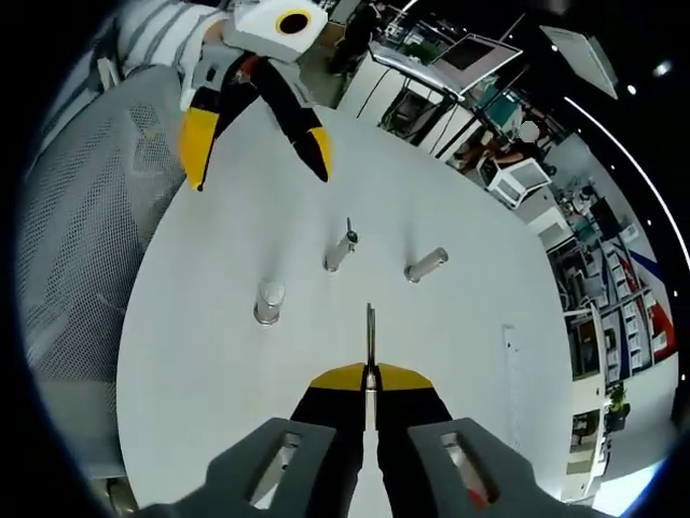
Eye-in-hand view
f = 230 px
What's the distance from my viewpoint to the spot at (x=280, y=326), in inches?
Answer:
8.2 inches, roughly.
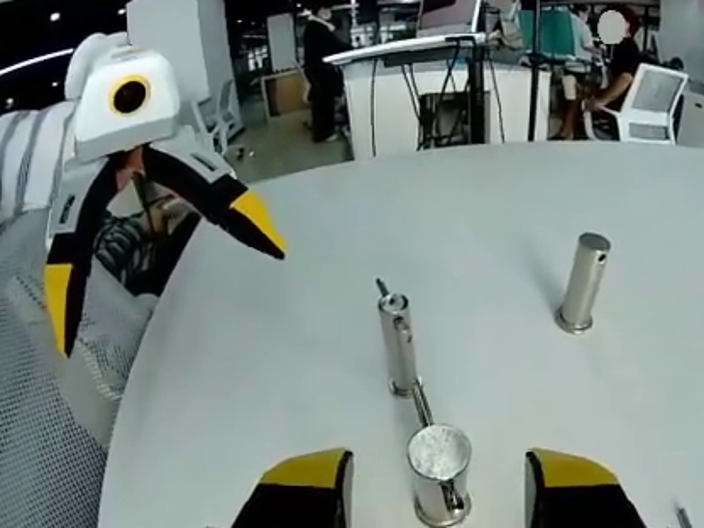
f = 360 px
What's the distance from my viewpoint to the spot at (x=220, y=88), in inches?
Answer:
140.2 inches, roughly.
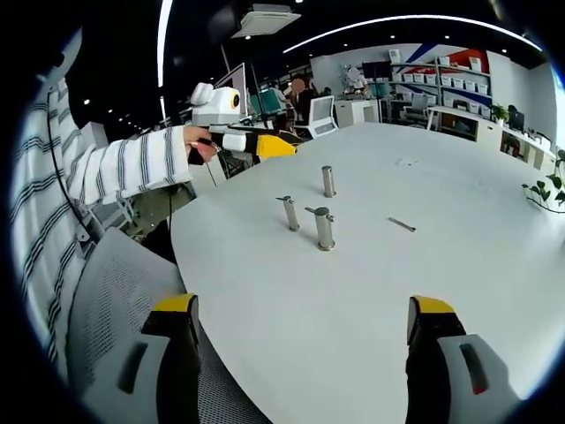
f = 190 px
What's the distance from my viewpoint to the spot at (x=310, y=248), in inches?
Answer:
11.0 inches, roughly.
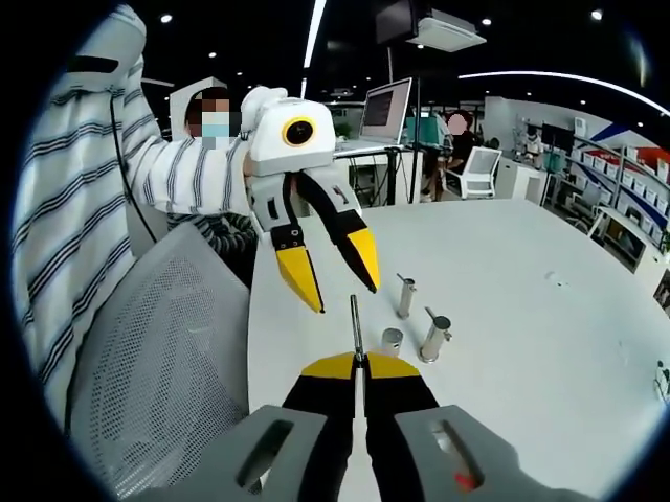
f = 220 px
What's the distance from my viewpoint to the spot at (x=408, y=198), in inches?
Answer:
81.3 inches, roughly.
